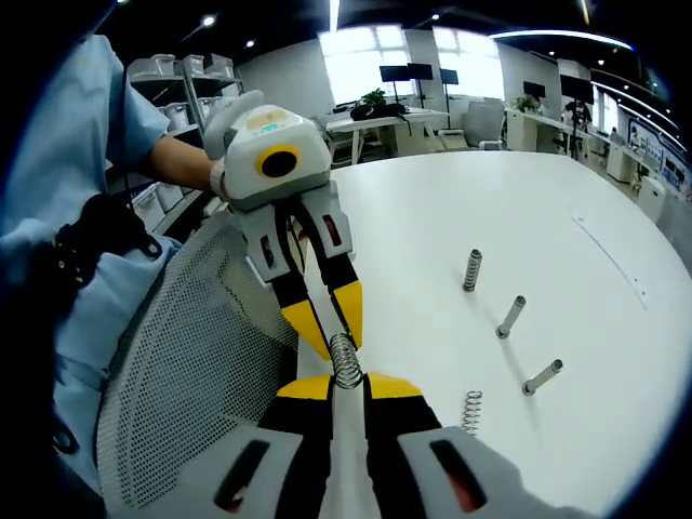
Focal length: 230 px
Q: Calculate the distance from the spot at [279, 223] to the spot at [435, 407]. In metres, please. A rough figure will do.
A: 0.22 metres.
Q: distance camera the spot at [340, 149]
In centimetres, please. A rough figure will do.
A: 213 centimetres.
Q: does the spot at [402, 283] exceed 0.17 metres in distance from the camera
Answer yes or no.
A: Yes.
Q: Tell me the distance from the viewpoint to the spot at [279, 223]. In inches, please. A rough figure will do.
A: 7 inches.
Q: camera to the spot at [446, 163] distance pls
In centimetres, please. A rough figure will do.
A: 59 centimetres.
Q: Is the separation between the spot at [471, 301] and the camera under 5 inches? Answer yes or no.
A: No.
